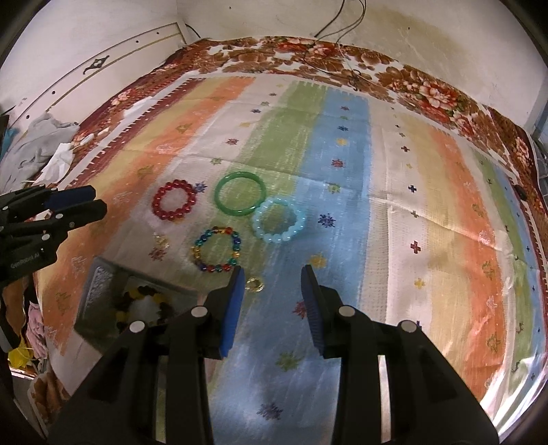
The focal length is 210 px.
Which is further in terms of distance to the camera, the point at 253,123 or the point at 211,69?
the point at 211,69

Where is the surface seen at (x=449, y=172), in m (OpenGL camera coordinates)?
(0.398, 0.113, -0.345)

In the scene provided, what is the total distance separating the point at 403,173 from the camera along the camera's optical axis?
328 millimetres

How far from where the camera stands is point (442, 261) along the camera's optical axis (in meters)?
0.235

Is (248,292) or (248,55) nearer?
(248,292)

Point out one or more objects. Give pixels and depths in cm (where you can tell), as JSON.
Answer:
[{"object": "striped cloth", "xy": [394, 205], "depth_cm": 28.8}, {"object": "light blue bead bracelet", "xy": [279, 221]}, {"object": "multicoloured bead bracelet", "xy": [219, 248]}, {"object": "green bangle", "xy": [241, 194]}, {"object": "red bead bracelet", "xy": [174, 200]}, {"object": "grey box", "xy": [102, 297], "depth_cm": 17.0}]

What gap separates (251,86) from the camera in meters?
0.518

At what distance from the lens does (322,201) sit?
29.0 centimetres

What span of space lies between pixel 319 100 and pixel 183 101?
14.68 inches

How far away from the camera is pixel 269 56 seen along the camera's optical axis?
0.672m

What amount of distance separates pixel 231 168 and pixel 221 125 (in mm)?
144

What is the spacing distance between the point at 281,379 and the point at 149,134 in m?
0.523

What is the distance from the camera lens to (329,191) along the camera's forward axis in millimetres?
300

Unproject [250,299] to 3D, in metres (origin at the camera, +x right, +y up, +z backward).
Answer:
(-0.026, -0.084, -0.217)

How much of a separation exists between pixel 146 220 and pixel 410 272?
0.373 m

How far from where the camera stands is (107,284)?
0.179 meters

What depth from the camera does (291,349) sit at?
179mm

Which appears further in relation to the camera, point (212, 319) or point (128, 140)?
point (128, 140)
